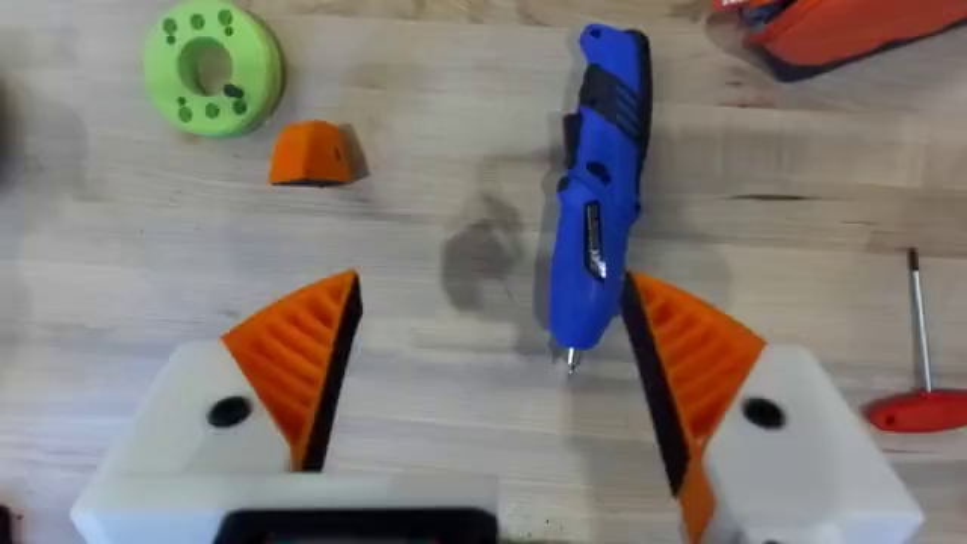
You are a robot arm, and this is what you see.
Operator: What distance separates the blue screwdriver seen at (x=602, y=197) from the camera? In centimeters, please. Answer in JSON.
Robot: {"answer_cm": 33.8}
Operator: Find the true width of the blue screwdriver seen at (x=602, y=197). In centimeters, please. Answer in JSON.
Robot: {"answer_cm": 5.3}
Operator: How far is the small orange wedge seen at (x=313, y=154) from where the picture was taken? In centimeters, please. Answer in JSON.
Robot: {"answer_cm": 31.6}
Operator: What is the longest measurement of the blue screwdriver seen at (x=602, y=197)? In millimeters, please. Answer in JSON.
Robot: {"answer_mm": 198}
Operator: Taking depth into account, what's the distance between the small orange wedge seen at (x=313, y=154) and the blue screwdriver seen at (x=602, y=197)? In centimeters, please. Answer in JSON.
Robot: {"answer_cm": 17.2}
